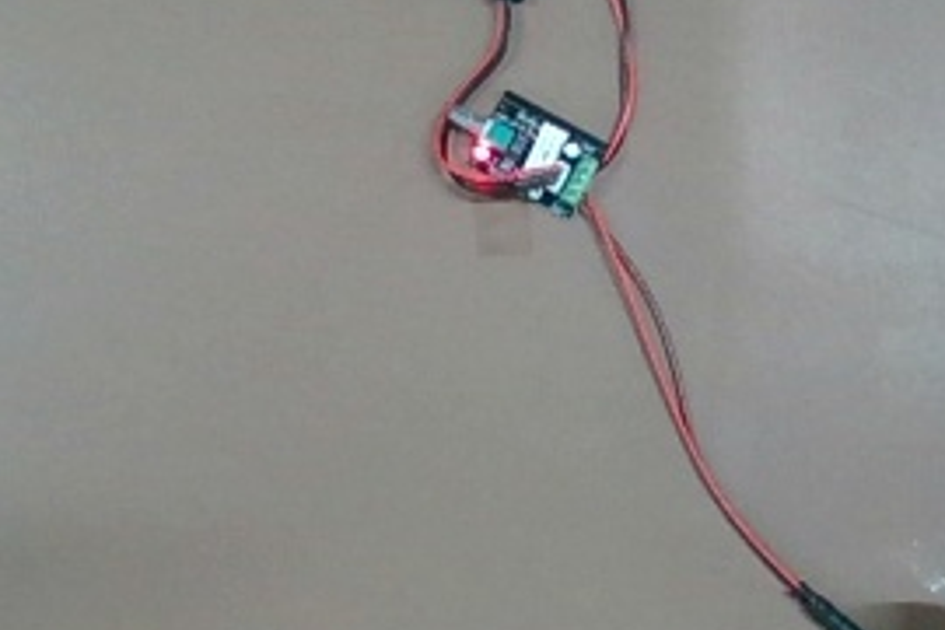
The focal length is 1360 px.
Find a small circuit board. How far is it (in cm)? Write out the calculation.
Location: (523, 141)
Edges: (483, 123), (590, 183)
Size in pixels = sqrt((590 - 483)^2 + (183 - 123)^2) = 123 px
Actual size ≈ 5.0 cm
Depth = focal length * actual size / size in pixels = 1360 * 5.0 / 123 = 55.3 cm
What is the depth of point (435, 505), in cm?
58.6
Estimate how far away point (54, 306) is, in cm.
57.3
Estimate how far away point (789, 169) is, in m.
0.574
